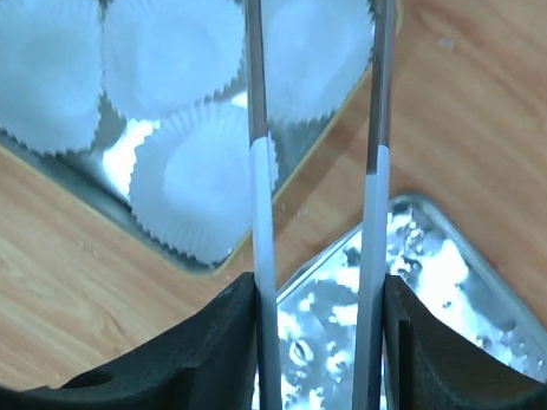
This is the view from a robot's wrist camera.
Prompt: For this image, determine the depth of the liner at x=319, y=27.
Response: 29.6 centimetres

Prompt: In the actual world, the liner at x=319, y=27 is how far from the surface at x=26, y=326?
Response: 25.6 centimetres

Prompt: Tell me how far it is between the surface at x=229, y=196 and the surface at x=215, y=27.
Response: 9.5 centimetres

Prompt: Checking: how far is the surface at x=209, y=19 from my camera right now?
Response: 29.0 centimetres

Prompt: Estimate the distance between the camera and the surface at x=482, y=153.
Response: 31.0 centimetres

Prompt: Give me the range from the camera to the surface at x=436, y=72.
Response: 30.8 centimetres

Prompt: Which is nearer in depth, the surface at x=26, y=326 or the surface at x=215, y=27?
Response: The surface at x=215, y=27

